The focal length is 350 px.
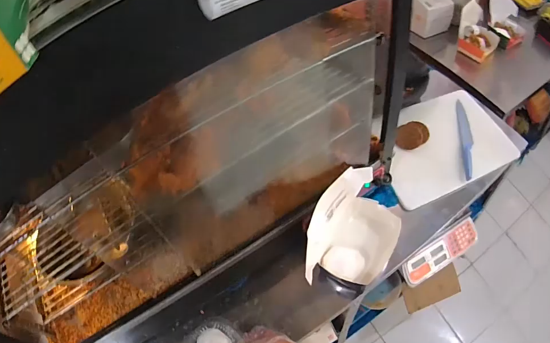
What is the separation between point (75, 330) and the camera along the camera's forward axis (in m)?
0.600

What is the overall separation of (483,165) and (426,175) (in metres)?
0.188

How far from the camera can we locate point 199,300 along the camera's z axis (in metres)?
0.739

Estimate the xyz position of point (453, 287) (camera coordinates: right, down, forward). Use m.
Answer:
(0.717, 0.431, 1.201)

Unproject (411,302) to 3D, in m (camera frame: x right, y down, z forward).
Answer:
(0.531, 0.480, 1.199)

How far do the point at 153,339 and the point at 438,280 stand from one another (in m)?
1.072

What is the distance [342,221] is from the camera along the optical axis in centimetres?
82.0

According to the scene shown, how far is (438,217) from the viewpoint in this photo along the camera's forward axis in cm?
81.2

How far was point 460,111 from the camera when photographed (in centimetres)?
96.3

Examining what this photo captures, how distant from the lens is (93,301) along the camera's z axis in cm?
63.6

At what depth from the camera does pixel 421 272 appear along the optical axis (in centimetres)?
100.9

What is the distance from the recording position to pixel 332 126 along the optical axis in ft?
2.433

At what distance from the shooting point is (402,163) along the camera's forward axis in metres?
0.874

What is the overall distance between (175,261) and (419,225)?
58.1cm

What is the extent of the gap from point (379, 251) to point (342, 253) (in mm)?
91

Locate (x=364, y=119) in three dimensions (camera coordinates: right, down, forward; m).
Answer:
(0.190, -0.113, 0.722)
